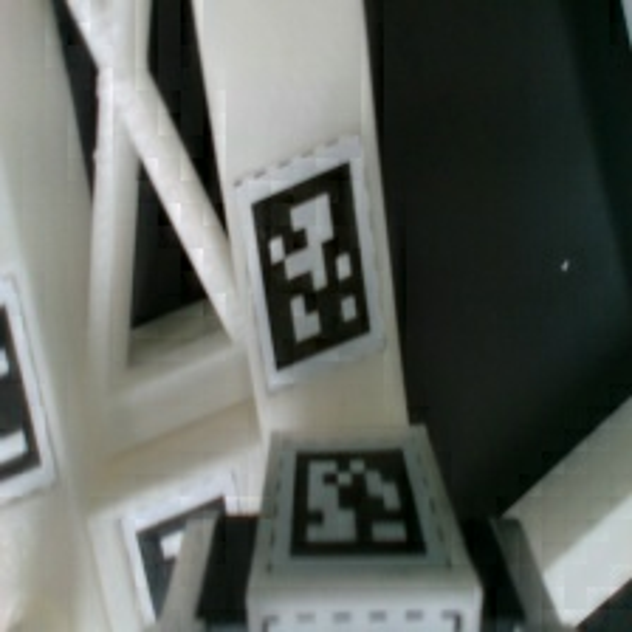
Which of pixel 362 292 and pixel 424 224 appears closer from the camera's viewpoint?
pixel 362 292

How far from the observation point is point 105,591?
9.9 centimetres

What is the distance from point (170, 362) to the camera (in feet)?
0.33

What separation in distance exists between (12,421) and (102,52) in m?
0.05

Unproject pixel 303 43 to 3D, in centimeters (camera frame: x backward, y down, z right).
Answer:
(-8.3, -2.8, -0.3)

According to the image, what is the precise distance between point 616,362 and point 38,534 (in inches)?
8.56

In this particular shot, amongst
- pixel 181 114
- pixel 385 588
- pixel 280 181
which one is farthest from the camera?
pixel 181 114

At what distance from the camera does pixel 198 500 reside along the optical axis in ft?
0.32

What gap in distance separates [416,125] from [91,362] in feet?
0.43

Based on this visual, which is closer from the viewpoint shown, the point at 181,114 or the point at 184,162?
the point at 184,162

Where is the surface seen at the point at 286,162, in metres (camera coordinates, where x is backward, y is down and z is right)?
(-0.085, -0.016, -0.007)

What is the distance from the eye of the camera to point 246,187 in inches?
3.38

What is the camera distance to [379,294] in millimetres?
89

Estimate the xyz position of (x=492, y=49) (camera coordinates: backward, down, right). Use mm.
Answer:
(-176, -58, 68)

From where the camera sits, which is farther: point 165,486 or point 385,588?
point 165,486

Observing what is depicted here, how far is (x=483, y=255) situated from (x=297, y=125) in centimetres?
12.9

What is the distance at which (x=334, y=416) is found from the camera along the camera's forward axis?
0.09m

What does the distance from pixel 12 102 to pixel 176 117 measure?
0.299 ft

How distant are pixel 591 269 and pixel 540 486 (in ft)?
0.20

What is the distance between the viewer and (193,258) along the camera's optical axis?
0.320ft

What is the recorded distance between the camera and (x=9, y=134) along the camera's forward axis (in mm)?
90

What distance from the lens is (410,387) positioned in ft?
0.66

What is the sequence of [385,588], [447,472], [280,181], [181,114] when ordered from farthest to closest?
[447,472], [181,114], [280,181], [385,588]
